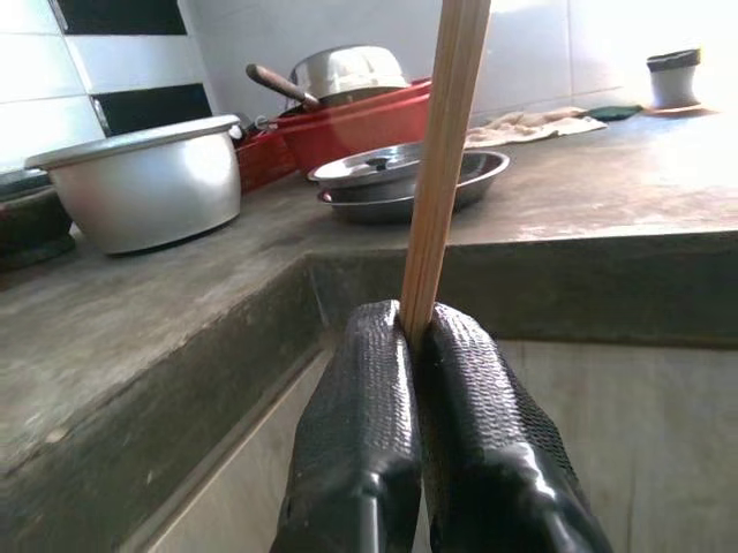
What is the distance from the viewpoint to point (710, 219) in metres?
0.289

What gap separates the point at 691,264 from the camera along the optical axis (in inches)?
11.05

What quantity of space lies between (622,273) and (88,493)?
1.086 ft

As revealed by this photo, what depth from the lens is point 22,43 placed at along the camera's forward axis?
2.410ft

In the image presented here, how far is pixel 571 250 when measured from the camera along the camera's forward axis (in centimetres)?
30.9

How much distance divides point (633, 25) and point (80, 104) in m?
0.916

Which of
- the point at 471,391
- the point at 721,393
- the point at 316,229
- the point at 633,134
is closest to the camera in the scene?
the point at 471,391

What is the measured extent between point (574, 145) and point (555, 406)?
0.347 meters

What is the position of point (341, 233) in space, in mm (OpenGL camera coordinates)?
(-27, 40, -440)

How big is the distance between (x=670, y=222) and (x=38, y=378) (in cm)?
40.7

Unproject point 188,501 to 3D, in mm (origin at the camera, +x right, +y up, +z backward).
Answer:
(-115, -143, -294)

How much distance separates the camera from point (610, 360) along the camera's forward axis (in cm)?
35.0

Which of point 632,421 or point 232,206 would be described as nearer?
point 632,421

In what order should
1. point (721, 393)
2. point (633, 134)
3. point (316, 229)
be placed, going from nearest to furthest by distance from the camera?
1. point (721, 393)
2. point (316, 229)
3. point (633, 134)

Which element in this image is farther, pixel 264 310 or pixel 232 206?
pixel 232 206

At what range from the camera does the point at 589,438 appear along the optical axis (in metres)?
0.397

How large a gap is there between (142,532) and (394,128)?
0.571 metres

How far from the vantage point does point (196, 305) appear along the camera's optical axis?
34.5 centimetres

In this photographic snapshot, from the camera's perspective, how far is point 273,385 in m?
0.370

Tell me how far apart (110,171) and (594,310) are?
474mm

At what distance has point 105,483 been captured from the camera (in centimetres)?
24.4

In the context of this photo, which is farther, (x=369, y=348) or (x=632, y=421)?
(x=632, y=421)

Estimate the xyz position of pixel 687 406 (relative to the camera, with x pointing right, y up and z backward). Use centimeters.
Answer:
(23.7, -9.7, -34.6)
